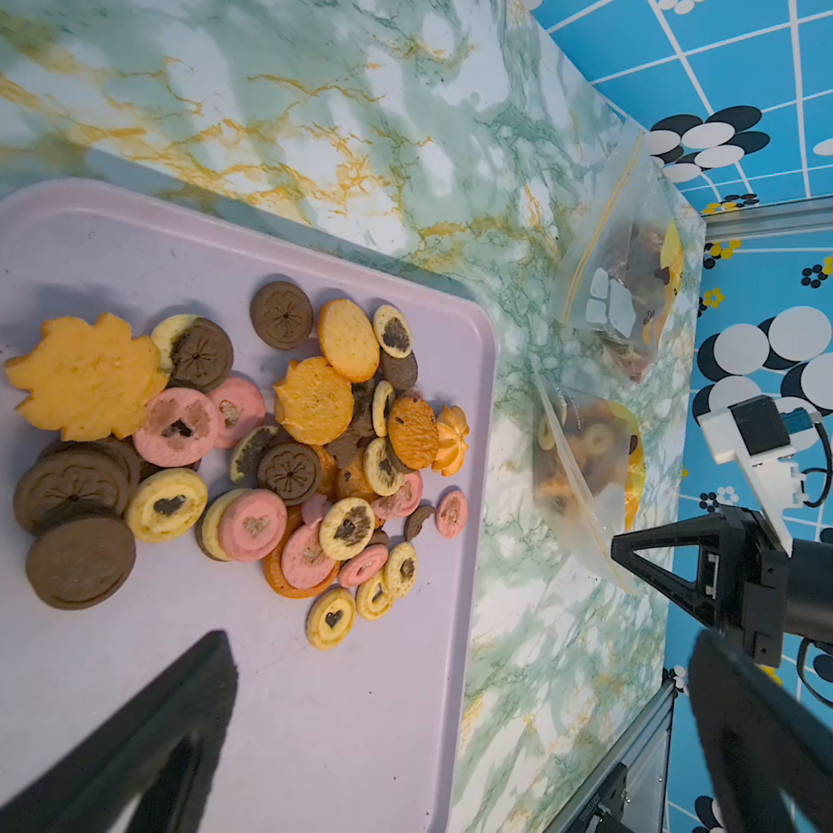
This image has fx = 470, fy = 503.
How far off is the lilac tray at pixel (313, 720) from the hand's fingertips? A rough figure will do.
23 centimetres
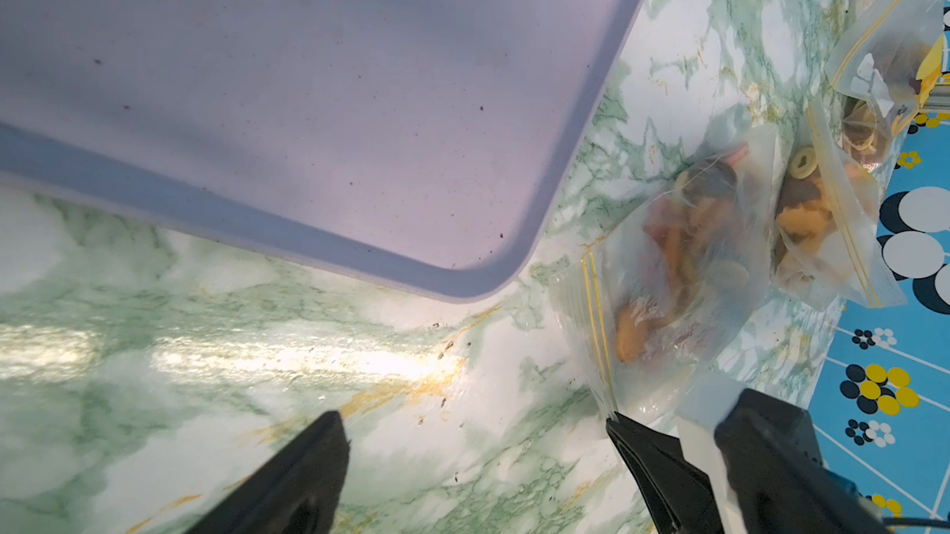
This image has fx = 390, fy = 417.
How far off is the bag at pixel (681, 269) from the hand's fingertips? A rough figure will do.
23 centimetres
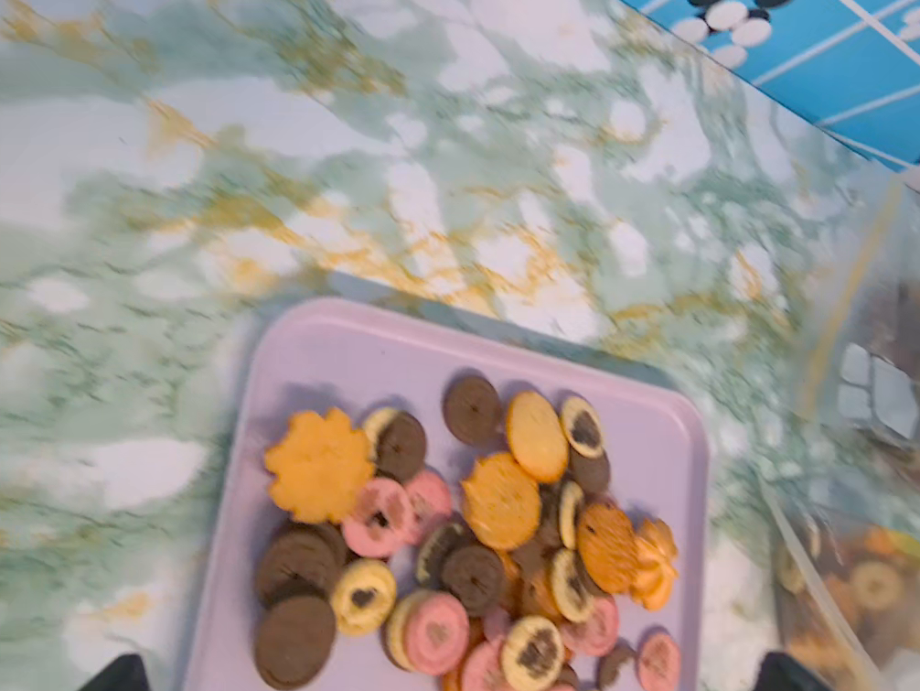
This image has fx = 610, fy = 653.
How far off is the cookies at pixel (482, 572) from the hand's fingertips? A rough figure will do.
19 centimetres
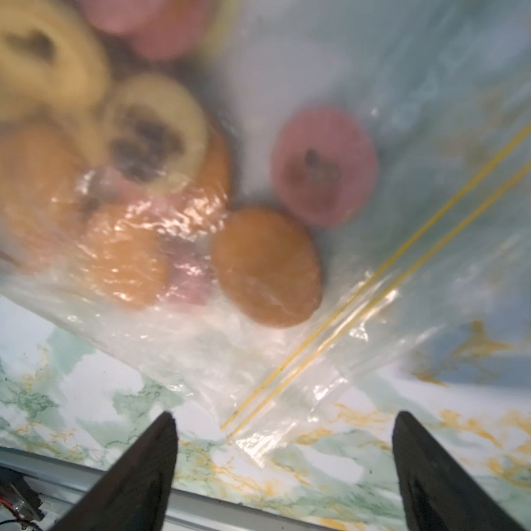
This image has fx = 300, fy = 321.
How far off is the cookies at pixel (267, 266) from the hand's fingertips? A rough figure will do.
5 centimetres
